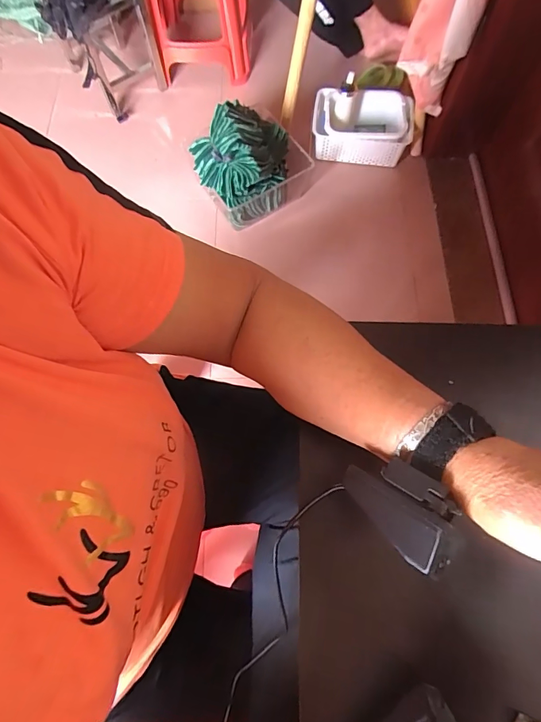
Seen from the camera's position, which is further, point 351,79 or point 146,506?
point 351,79

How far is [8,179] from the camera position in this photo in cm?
18.2

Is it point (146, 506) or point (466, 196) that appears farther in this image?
point (466, 196)

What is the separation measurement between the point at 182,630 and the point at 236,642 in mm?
69

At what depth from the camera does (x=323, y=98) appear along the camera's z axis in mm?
1281

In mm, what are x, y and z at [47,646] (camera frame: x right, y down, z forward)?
(-117, 150, 221)

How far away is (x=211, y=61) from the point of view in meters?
1.356

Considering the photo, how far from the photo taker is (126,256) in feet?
0.791

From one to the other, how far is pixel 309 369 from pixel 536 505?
0.501 feet

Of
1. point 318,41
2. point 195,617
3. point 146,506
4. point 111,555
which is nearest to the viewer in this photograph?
point 111,555

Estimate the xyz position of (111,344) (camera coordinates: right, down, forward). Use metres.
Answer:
(-0.101, -0.010, 0.262)

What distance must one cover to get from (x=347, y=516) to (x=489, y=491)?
0.660 feet

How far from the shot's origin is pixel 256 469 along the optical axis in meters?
0.465

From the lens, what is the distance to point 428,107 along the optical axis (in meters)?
1.220

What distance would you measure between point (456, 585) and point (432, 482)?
0.181 meters

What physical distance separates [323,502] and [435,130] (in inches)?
51.58

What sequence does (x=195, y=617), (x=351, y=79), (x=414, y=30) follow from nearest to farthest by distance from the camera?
1. (x=195, y=617)
2. (x=414, y=30)
3. (x=351, y=79)

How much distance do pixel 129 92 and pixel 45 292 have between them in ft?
5.146

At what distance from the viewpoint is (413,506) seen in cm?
22.7

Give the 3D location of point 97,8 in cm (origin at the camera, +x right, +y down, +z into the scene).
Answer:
(-47.5, -96.9, 110.7)

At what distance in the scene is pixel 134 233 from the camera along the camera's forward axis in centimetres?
25.0

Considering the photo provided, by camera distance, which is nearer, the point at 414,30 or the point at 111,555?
the point at 111,555

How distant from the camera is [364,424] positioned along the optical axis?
0.269 metres
